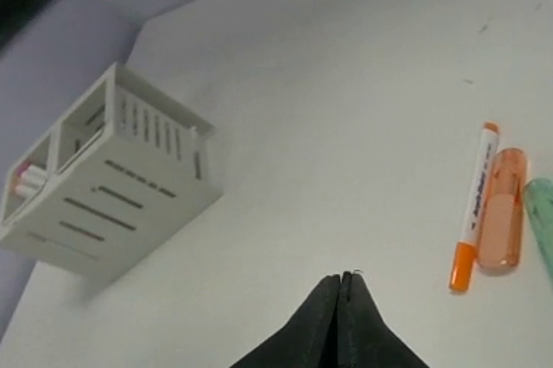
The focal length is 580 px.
Pulling the white slotted container located at x=110, y=172 to centre it in the picture: is the trailing edge its left or right side?
Left

To slide the white slotted container located at x=110, y=172 toward the centre of the photo, which side of it should you push on, left or right?
Left

